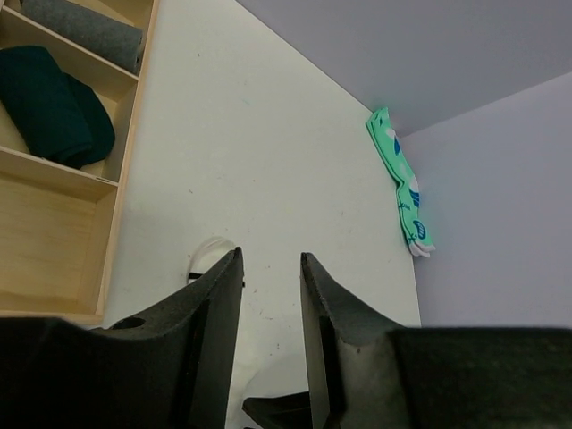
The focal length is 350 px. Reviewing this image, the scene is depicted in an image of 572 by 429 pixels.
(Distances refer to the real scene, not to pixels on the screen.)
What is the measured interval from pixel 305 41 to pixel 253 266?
431mm

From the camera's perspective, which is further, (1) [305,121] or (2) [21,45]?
(1) [305,121]

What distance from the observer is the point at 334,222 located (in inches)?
24.21

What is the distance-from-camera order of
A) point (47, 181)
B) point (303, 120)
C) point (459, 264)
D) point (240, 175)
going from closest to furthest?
1. point (47, 181)
2. point (240, 175)
3. point (303, 120)
4. point (459, 264)

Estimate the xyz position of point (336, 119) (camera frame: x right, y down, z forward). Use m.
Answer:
(0.105, -0.197, 0.706)

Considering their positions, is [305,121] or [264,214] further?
[305,121]

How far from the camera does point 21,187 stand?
0.282m

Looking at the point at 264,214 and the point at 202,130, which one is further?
the point at 264,214

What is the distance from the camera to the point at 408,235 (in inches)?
31.47

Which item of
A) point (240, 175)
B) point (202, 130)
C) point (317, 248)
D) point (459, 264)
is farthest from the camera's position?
point (459, 264)

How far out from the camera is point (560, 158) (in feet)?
2.294

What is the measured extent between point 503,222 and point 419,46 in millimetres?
408

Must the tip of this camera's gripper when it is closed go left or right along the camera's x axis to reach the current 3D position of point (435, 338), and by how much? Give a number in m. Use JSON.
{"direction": "right", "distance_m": 0.020}

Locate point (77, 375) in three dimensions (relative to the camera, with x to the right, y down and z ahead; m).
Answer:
(-0.025, 0.019, 0.041)

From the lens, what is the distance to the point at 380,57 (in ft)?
2.210

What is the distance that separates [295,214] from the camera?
54.0 centimetres

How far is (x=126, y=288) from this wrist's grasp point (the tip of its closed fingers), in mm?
235

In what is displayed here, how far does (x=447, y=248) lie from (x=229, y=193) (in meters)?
0.595

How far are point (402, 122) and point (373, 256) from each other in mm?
403

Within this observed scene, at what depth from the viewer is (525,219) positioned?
28.39 inches

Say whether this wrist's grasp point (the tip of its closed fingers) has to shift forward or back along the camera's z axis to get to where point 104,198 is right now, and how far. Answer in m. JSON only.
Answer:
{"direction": "forward", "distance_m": 0.163}

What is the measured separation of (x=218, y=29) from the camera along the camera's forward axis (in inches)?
19.77

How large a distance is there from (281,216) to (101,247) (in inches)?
10.73

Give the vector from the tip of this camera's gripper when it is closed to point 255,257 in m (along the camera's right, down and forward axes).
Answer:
(-0.033, 0.036, 0.309)

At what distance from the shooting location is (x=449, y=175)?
85.2 centimetres

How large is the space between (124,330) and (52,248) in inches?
10.86

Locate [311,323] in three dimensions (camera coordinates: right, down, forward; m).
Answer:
(0.008, 0.033, 0.109)
